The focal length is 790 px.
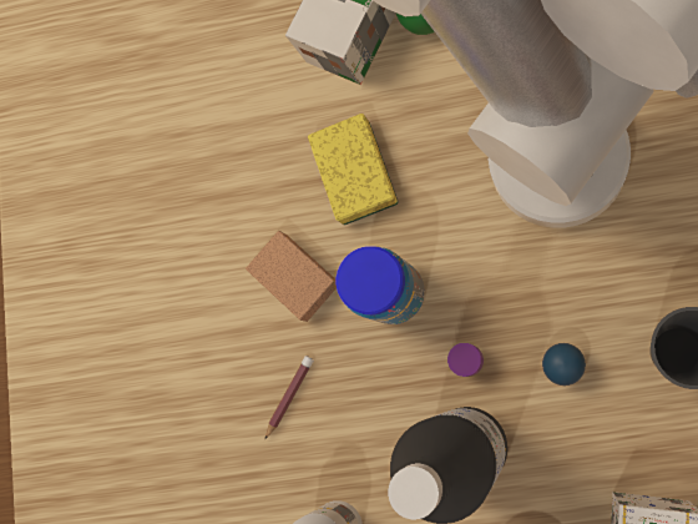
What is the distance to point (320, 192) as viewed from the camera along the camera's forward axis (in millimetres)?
824

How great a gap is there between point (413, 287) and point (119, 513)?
0.391 metres

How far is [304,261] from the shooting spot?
2.594 ft

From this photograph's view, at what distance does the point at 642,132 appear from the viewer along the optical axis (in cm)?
74.9

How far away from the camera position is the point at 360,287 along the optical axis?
686mm

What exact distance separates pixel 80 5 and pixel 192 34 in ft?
0.476

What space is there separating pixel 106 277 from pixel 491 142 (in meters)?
0.467

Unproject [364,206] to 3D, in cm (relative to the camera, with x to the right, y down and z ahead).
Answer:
(1.6, -5.5, 78.1)

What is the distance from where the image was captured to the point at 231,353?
824mm

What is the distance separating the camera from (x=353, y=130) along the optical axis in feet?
2.610

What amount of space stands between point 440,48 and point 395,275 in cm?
27.4

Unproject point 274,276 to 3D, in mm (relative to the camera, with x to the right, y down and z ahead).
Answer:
(-73, 14, 796)

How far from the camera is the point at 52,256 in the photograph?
2.926ft

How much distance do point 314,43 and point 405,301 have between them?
0.271 m

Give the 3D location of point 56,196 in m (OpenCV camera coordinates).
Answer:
(-0.320, -0.072, 0.901)

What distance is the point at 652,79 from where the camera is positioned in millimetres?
449

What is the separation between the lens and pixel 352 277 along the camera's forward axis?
689mm
